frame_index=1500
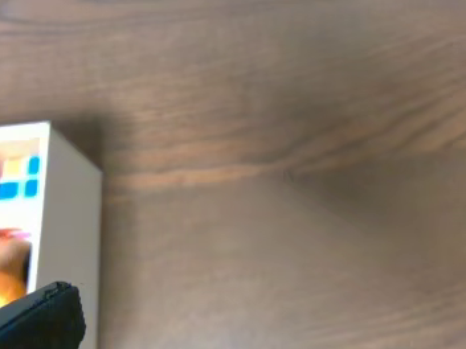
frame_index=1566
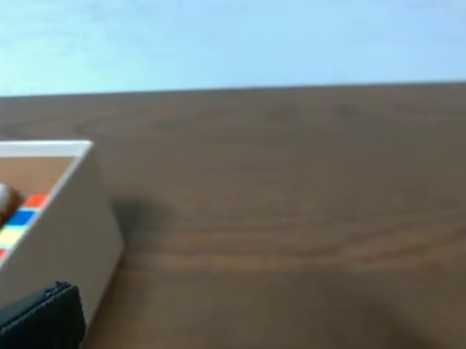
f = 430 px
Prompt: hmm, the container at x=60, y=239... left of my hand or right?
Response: Left

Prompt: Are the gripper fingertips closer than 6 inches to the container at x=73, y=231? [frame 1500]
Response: No

